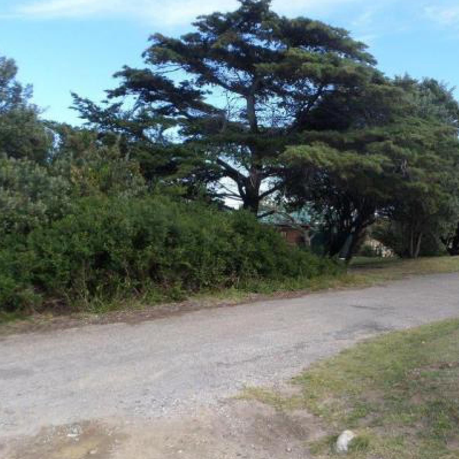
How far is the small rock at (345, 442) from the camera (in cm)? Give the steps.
Opposite edges: (350, 430), (337, 452)
Actual size ≈ 19.7 cm
Size in pixels = sqrt((350 - 337)^2 + (452 - 430)^2) = 26 px
Focal length ≈ 530 px
Depth = focal length * actual size / size in pixels = 530 * 19.7 / 26 = 401.6 cm
